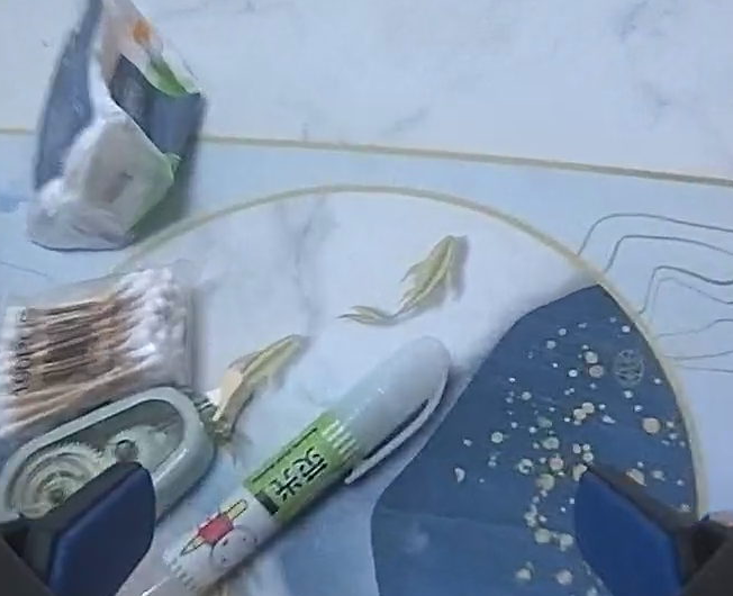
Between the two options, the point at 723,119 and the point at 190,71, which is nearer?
the point at 723,119

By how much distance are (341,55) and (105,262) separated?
0.468 feet

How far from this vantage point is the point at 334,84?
1.191 ft

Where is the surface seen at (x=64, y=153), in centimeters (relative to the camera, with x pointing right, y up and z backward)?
(-11.5, 5.5, -30.3)

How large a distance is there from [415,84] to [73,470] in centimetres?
21.3

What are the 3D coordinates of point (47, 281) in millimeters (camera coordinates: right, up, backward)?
(-130, 6, -326)

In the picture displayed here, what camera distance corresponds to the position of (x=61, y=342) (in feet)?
0.93

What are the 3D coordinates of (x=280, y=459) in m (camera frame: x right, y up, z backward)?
(-0.026, -0.049, -0.253)

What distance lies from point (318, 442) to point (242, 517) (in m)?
0.03

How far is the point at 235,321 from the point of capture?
0.997ft

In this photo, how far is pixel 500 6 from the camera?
0.38m

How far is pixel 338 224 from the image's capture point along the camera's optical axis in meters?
0.32

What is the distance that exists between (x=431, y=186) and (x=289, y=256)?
0.06 meters

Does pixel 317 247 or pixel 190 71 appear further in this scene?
pixel 190 71

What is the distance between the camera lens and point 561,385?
0.895 feet

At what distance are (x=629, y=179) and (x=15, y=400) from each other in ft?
0.80

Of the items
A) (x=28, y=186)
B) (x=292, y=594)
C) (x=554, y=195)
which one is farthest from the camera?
(x=28, y=186)

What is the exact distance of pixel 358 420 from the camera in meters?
0.26

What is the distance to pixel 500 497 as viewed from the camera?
0.26m

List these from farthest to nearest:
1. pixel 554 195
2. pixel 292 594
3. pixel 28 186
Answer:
pixel 28 186 > pixel 554 195 > pixel 292 594

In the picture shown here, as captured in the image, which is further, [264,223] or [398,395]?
[264,223]

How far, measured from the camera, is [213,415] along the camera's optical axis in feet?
0.89
